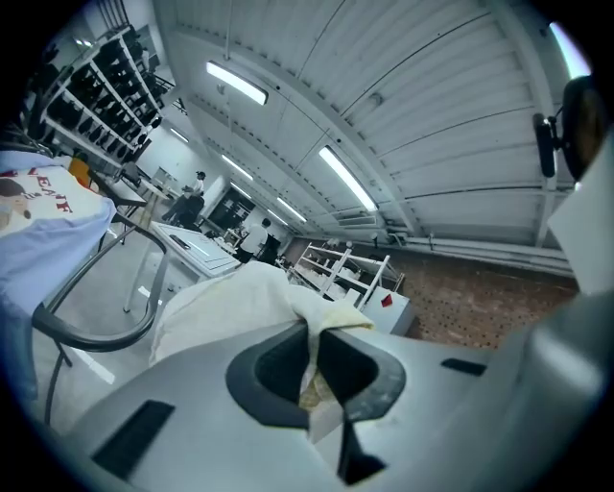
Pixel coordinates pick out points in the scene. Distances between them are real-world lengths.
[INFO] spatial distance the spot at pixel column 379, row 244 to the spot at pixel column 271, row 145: 3.3 m
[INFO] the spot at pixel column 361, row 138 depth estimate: 1.6 m
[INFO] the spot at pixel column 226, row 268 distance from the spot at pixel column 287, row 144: 2.6 m
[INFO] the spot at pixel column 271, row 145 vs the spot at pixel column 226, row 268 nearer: the spot at pixel column 226, row 268
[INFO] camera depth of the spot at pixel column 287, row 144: 2.5 m
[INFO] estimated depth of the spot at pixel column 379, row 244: 3.1 m
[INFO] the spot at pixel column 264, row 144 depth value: 2.9 m
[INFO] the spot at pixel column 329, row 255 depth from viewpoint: 3.7 m
